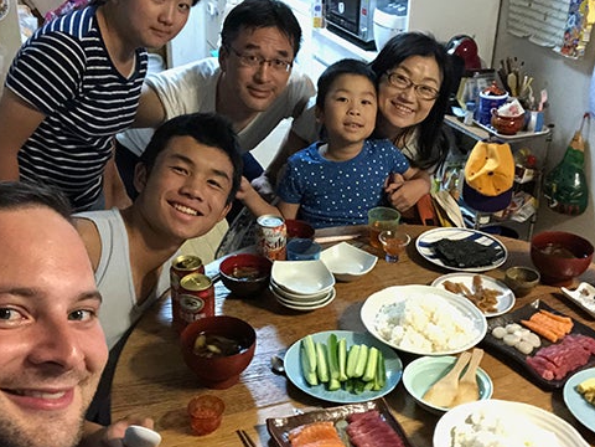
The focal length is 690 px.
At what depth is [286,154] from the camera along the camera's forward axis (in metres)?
2.50

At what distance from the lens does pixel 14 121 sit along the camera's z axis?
75.1 inches

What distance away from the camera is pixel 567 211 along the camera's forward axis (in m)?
3.20

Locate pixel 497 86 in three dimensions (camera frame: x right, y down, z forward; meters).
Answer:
(0.97, -0.66, 3.30)

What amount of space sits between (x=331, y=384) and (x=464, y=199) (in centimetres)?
206

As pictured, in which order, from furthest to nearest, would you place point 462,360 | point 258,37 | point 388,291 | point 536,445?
1. point 258,37
2. point 388,291
3. point 462,360
4. point 536,445

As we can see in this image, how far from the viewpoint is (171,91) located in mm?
2352

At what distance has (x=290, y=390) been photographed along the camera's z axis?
1359 millimetres

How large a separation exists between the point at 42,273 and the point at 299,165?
139 centimetres

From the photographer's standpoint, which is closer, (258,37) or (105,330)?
(105,330)

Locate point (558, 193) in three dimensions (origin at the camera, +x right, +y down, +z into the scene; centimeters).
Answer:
(122, -14, 318)

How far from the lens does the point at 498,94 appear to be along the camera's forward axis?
125 inches

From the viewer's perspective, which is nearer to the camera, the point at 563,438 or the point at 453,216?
the point at 563,438

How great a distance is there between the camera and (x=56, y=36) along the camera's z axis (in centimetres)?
190

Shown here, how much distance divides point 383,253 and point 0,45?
2017 millimetres

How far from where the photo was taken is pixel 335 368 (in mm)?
1382

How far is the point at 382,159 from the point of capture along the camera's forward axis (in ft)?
7.38

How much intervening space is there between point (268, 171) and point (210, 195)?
88cm

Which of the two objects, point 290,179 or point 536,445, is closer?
point 536,445

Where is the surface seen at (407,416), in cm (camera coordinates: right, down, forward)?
(21, 37, 131)

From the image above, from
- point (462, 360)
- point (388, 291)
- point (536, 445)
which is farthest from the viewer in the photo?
point (388, 291)

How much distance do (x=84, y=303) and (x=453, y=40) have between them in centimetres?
285

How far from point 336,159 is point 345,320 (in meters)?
0.76
